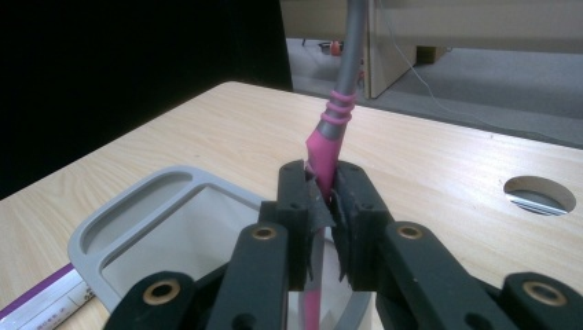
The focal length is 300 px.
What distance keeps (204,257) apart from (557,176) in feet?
1.031

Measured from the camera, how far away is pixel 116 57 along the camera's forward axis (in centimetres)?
77.1

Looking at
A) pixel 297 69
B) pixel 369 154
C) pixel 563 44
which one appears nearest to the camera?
pixel 369 154

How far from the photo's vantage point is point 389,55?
1.667 m

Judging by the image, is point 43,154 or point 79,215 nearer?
point 79,215

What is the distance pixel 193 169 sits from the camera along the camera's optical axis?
183 millimetres

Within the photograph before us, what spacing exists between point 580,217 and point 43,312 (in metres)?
0.429

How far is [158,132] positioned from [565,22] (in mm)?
1410

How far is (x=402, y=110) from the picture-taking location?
159.1cm

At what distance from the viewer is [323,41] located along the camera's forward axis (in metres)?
2.657

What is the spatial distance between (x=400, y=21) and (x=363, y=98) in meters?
0.460

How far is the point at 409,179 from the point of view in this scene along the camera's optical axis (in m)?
0.302

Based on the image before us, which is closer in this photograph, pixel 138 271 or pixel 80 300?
pixel 138 271

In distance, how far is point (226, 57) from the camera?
1059mm

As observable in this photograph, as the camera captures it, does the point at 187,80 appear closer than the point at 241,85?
No

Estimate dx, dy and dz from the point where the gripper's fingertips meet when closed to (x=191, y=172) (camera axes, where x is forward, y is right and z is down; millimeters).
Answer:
(69, -69, -2)

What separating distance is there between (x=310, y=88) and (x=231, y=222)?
1.926 m

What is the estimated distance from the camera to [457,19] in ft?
4.180

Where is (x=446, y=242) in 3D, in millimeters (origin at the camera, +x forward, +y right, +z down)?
(239, 125, 63)

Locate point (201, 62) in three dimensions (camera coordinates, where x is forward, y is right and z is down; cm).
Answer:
(98.7, -29.6, -33.8)

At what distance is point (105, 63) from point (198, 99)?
37.6 cm

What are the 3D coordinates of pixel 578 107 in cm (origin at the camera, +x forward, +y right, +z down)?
(134.6, 130.0, -25.7)

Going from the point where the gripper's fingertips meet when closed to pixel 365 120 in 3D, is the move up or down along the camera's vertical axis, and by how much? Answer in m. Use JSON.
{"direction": "up", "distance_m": 0.067}

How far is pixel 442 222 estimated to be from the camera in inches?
10.04

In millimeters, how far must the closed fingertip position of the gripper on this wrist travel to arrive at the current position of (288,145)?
281

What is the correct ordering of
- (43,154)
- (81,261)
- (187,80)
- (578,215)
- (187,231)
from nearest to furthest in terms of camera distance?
(81,261) → (187,231) → (578,215) → (43,154) → (187,80)

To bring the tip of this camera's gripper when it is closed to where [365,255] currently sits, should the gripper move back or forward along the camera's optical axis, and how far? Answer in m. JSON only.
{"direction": "back", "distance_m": 0.039}
